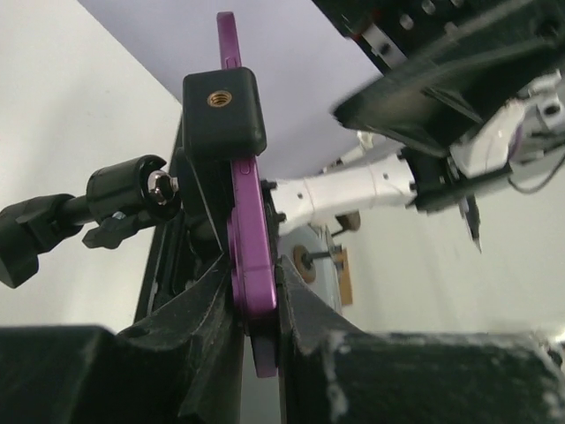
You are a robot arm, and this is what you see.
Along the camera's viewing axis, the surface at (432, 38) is 8 inches out.
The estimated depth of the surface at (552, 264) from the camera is 89 inches.
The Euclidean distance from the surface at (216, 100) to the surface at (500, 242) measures 107 inches.
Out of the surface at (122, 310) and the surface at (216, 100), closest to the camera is the surface at (216, 100).
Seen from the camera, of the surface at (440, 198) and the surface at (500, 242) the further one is the surface at (500, 242).
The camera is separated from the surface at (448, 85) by 6 inches.
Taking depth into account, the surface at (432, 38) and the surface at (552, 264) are 101 inches apart.
